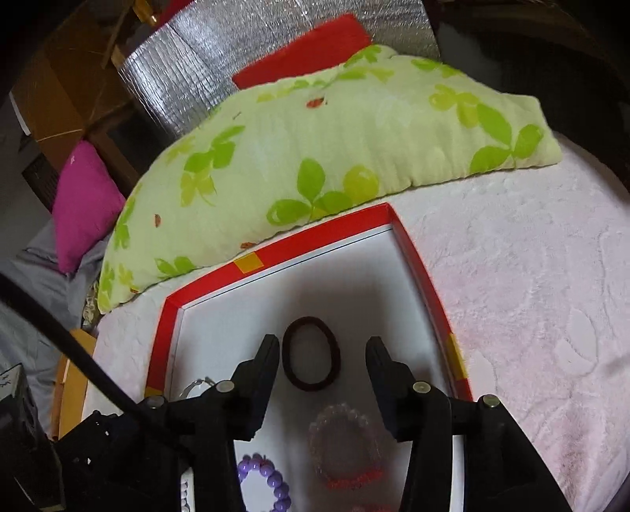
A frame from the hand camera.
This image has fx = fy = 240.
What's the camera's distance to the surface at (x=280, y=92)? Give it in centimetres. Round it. 34
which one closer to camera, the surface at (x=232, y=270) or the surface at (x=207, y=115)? surface at (x=232, y=270)
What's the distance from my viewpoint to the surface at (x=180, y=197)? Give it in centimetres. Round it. 26
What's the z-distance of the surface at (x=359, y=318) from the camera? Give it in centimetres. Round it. 17
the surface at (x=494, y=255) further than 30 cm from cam No.
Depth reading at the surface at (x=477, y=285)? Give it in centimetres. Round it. 15
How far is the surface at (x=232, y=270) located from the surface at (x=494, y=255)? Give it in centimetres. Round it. 24
